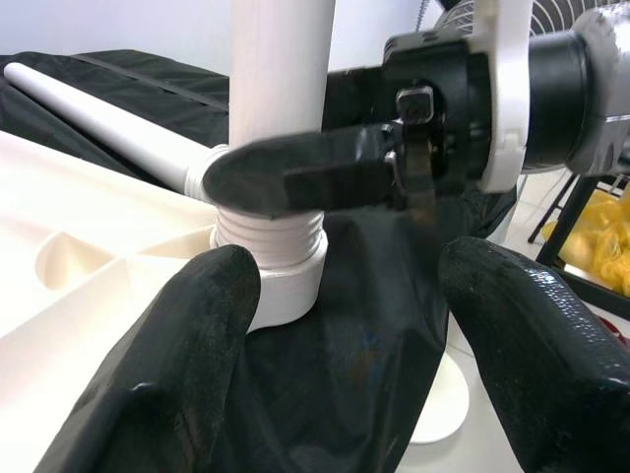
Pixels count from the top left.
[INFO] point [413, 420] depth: 177 mm
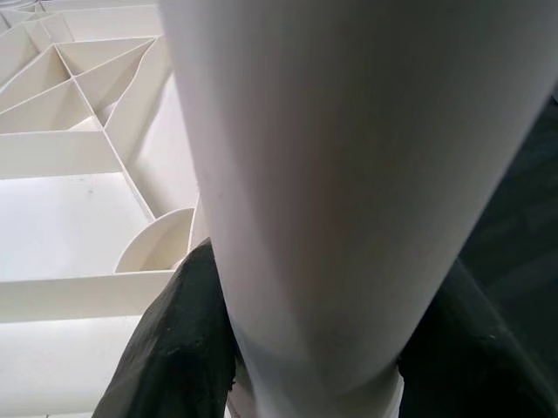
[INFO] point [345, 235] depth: 56 mm
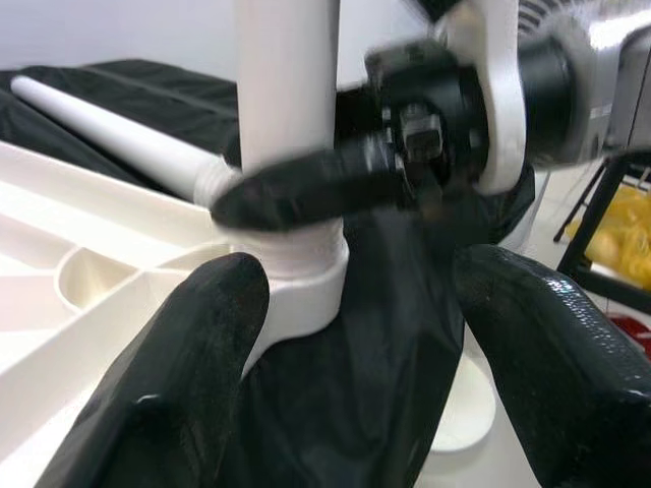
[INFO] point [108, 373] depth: 61 mm
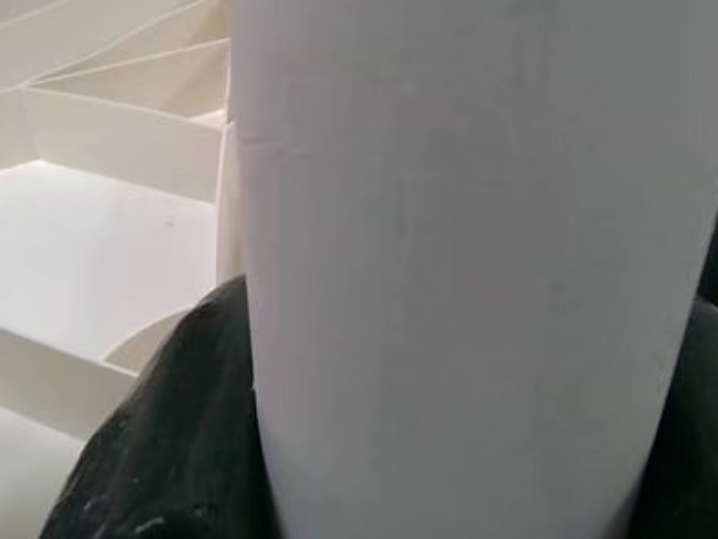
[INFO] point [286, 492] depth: 65 mm
